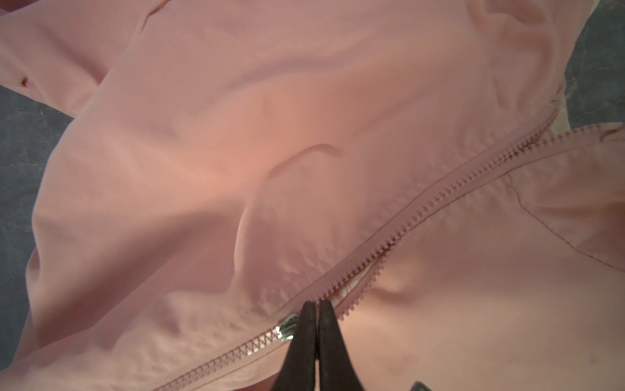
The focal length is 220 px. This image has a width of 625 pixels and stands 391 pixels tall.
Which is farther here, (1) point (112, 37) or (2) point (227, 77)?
(1) point (112, 37)

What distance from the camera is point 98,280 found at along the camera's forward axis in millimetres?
140

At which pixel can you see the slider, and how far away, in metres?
[285, 329], 0.075 metres

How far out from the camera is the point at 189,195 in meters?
0.14

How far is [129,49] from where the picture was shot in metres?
0.14

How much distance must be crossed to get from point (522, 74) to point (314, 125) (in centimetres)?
11.3

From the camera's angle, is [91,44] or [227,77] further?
[91,44]

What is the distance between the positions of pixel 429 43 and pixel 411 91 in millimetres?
24

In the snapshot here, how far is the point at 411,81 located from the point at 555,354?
14.9cm

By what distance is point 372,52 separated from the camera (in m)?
0.13

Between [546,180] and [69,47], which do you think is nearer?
[546,180]

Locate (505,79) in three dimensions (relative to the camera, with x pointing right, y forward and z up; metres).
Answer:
(0.101, 0.117, 0.054)

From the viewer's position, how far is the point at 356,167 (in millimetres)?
130

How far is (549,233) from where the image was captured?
0.12 metres

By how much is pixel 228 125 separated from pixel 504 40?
161 millimetres

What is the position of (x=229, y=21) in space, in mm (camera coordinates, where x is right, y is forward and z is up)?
(-55, 139, 99)

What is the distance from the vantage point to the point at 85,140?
142 mm

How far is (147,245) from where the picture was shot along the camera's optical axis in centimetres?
14.3
